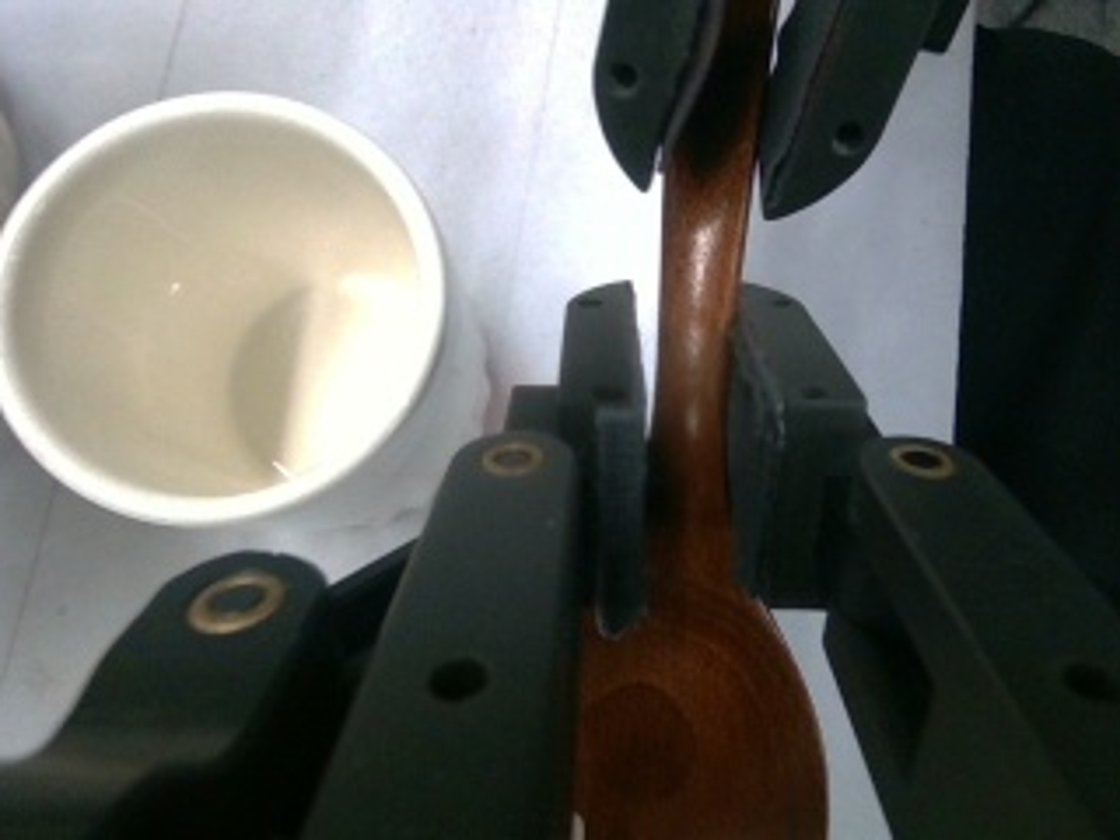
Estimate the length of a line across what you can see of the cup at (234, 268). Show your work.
Real size ≈ 6.2 cm
Edge pixels: (234, 96), (234, 523)
Size in pixels = 523 − 96 = 427 px
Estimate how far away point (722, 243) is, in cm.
9.7
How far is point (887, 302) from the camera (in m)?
0.18
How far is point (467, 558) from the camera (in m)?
0.07
